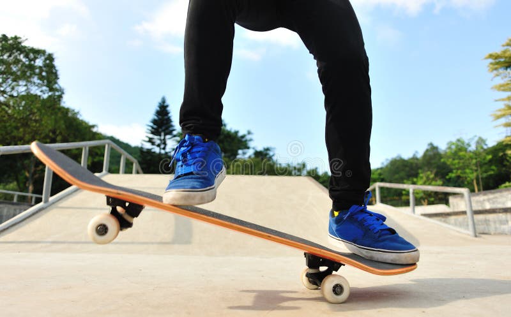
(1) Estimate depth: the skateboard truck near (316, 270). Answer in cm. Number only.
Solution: 86.0
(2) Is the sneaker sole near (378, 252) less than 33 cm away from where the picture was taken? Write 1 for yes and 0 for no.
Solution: 0
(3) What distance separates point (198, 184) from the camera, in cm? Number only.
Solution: 73.5
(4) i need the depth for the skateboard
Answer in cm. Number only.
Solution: 72.6
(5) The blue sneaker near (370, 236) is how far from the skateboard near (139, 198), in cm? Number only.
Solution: 46.8
